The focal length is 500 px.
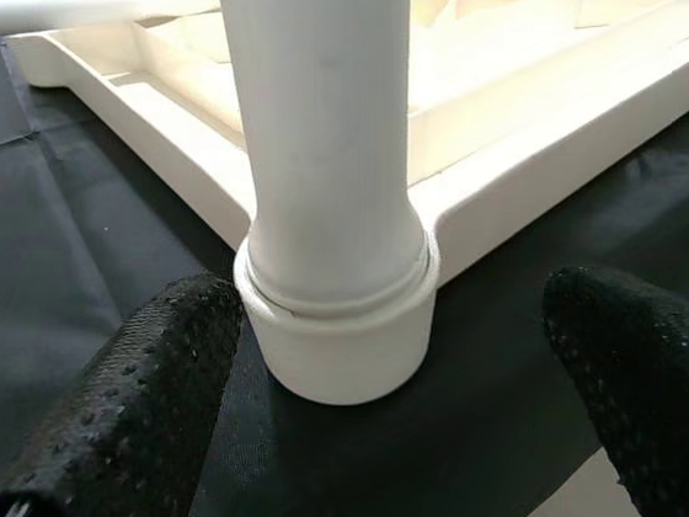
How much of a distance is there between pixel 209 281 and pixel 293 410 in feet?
0.249

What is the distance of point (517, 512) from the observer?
0.210 meters

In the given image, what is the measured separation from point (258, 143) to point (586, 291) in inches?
2.67

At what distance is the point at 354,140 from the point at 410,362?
76 millimetres

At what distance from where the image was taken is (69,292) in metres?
0.200

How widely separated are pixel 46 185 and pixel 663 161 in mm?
317

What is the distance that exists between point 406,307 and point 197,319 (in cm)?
5.4

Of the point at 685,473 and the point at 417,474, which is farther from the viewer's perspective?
the point at 417,474

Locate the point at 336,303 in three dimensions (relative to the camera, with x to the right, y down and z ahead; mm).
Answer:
(-2, 10, 115)

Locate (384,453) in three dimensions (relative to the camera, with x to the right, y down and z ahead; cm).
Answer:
(1.2, 5.9, 15.1)

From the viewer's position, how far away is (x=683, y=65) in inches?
8.73

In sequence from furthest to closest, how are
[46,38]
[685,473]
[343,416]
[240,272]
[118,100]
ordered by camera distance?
[46,38]
[118,100]
[343,416]
[240,272]
[685,473]

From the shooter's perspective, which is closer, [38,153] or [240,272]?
[240,272]

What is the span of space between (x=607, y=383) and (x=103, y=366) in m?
0.075

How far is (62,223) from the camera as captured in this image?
23.6cm

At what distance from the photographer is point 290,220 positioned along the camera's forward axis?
0.107m

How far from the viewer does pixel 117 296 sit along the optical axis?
197mm

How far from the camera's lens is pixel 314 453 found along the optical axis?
146 mm

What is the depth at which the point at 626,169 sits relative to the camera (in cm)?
23.8

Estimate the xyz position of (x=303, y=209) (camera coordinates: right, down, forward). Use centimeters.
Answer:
(-0.9, -1.0, 10.4)

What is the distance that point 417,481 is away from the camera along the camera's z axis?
15.9cm

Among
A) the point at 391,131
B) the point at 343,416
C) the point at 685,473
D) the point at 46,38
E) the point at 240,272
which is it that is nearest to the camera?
the point at 685,473

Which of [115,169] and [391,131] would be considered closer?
[391,131]
